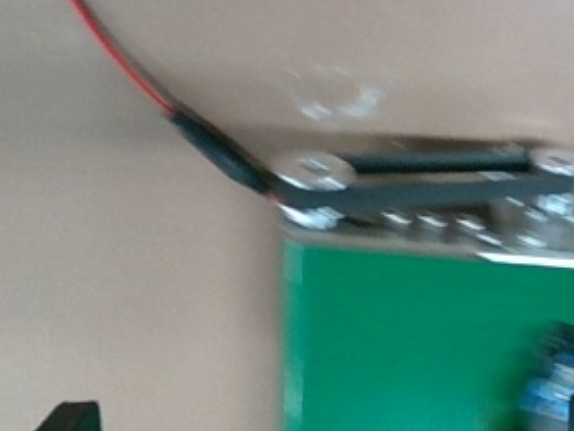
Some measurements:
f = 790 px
what is distance of the spot at pixel 466,92 to the camera
Use cm.
=> Roughly 34.2cm
camera to the spot at pixel 429,178 distance pls
Use cm.
=> Roughly 31.6cm
Work out how far the spot at pixel 219,225 is from the camera's viewpoint. Use cm.
=> Roughly 39.5cm
Give the depth of the spot at pixel 70,160 relative to the camera. Use cm.
=> Roughly 39.0cm
